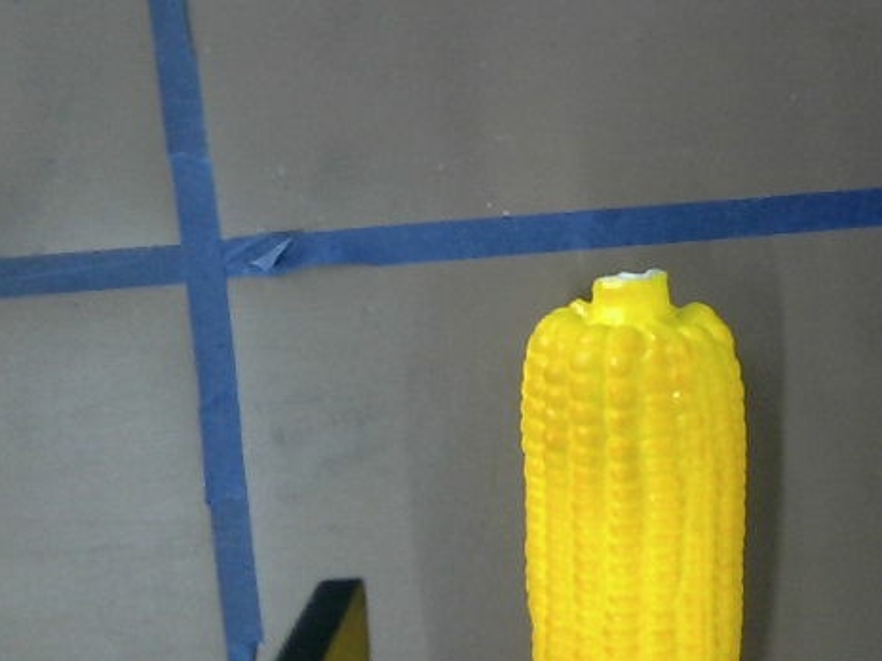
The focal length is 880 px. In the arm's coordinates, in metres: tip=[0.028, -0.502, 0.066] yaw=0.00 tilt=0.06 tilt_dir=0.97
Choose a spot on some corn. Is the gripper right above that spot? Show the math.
Corn: at (633, 430)
Where the gripper would land: (618, 541)
Gap right in the picture ≈ 0.004 m
Gap up in the picture ≈ 0.024 m
Picture right, in the arm's axes = (cos(yaw), sin(yaw)) = (cos(0.00), sin(0.00)) = (1.000, 0.000)
Picture up, in the arm's axes = (-sin(yaw), cos(yaw)) = (0.000, 1.000)
Move = gap right * picture right + gap up * picture up = 0.004 * (1.000, 0.000) + 0.024 * (0.000, 1.000) = (0.004, 0.024) m
Target = tip + move = (0.028, -0.502) + (0.004, 0.024) = (0.032, -0.478) m
Length of the move = sqrt(0.004^2 + 0.024^2) = 0.024 m
Lined up (within 0.02 m)? 0.024 >= 0.02, so no
